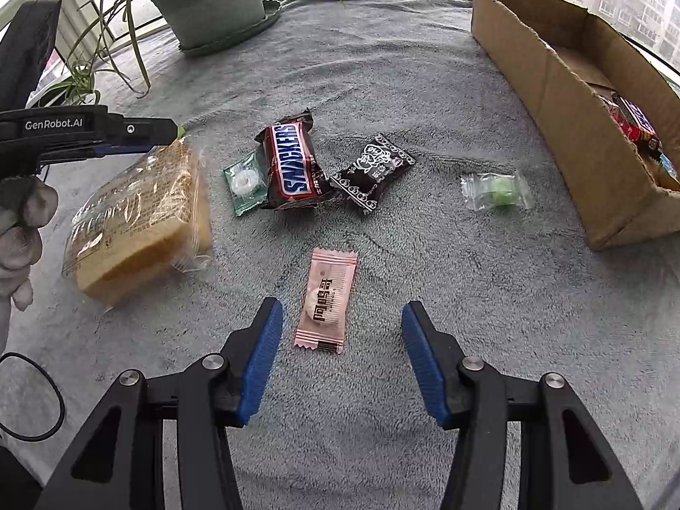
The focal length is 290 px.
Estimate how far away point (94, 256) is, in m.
0.12
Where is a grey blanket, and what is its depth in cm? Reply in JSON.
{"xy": [343, 460], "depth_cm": 9.8}
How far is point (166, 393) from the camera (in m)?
0.06
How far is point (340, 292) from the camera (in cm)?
13.3
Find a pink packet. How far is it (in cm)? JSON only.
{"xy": [330, 276], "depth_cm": 13.7}
